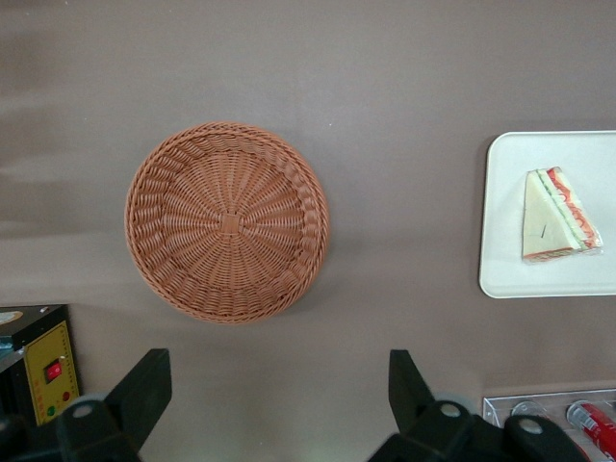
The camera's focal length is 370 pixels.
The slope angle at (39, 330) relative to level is 89 deg.
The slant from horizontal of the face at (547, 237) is 88 deg.
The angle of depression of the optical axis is 80 deg.
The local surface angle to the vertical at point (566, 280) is 88 deg.
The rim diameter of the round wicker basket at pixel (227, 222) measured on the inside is 27.4 cm.
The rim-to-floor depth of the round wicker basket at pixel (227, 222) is 4.5 cm.
